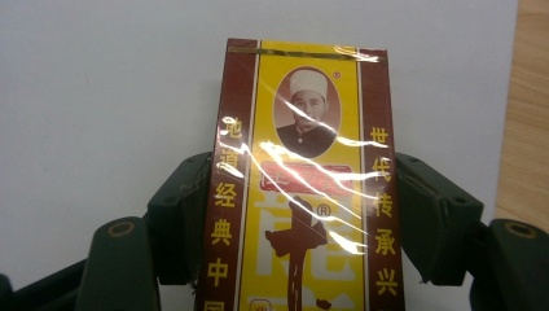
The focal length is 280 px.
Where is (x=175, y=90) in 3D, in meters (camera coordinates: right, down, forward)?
(-0.045, -0.030, 0.128)

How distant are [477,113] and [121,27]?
178mm

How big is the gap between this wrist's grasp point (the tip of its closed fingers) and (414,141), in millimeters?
59

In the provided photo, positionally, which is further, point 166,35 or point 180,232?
point 166,35

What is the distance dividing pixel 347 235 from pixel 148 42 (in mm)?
127

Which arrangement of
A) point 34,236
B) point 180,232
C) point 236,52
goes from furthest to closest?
point 34,236 → point 236,52 → point 180,232

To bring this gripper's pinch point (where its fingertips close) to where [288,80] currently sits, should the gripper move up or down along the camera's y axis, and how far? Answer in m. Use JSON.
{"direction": "up", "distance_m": 0.029}

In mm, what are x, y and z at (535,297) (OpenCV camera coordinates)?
(42, 23, 45)

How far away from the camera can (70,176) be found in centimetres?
11.5

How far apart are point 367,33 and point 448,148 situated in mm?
69

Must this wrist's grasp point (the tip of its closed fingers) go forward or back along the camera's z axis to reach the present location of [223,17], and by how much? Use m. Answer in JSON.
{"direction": "forward", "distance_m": 0.029}

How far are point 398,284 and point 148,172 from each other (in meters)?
0.098

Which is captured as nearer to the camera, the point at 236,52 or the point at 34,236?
the point at 236,52

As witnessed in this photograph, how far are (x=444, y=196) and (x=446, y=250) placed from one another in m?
0.012

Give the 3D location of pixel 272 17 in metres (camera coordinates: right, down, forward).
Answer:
(-0.001, -0.070, 0.142)

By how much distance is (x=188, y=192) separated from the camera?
6.8 centimetres

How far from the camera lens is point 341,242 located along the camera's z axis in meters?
0.072

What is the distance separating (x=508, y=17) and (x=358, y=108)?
0.134 metres

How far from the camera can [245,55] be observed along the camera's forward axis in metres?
0.087

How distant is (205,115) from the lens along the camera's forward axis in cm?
12.5

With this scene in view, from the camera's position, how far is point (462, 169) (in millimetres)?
127

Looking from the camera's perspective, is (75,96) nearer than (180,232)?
No

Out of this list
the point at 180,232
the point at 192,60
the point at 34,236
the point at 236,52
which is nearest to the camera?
the point at 180,232

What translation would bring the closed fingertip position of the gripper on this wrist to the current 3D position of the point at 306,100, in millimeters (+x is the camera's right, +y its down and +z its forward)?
(1, -23, -30)

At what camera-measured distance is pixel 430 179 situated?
0.240ft

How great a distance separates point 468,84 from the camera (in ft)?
0.451

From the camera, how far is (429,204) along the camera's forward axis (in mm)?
67
